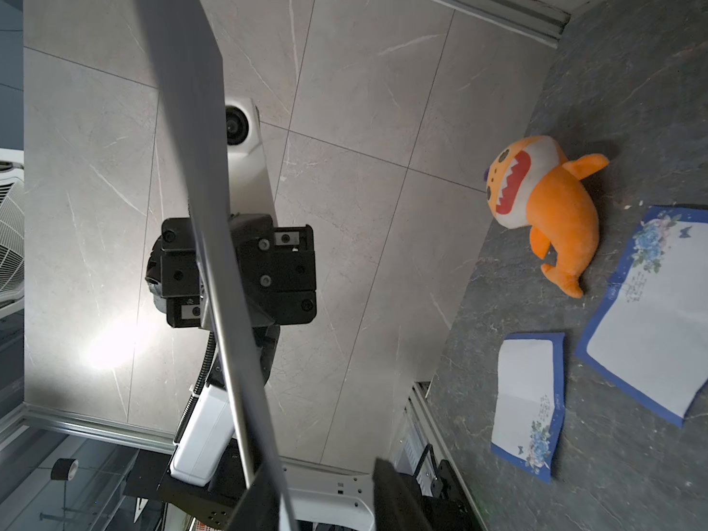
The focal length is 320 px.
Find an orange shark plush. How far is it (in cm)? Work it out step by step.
Pixel: (538, 195)
Opposite edges: (487, 194), (598, 228)
Apparent size = sqrt((598 - 487)**2 + (228 - 194)**2) = 116 px
True size ~ 15.0 cm
Depth = focal length * true size / apparent size = 320 * 15.0 / 116 = 41.4 cm
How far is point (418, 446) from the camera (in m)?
0.71
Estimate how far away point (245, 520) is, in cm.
7.0
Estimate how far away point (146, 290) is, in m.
0.70
